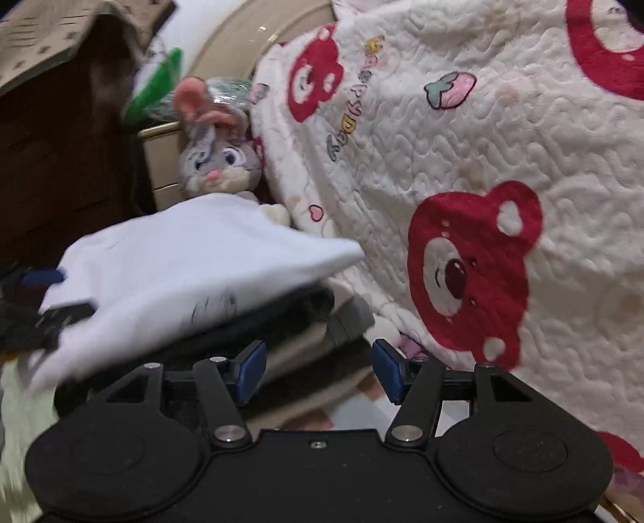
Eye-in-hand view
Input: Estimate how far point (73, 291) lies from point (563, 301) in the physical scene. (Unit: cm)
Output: About 49.5cm, straight-line.
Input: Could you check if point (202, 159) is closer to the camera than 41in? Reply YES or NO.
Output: YES
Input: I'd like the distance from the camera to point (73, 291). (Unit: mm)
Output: That's 228mm.
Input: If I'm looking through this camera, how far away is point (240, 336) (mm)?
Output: 231mm from the camera.
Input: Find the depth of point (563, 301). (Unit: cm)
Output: About 23.0cm from the camera.
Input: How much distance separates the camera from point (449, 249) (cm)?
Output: Depth: 35.4cm.
